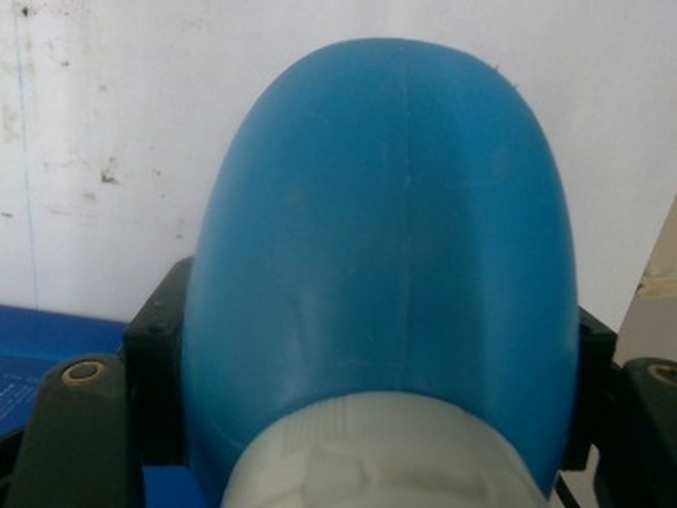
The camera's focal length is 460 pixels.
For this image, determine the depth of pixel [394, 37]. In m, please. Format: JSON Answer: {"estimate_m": 0.196}
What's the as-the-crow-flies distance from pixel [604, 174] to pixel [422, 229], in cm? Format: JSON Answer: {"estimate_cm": 18.7}
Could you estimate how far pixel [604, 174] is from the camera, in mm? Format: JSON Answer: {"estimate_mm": 217}
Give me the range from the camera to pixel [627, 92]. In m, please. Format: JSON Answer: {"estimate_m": 0.206}
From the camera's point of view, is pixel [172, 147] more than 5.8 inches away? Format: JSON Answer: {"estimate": true}
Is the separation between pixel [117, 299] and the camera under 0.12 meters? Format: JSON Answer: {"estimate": false}
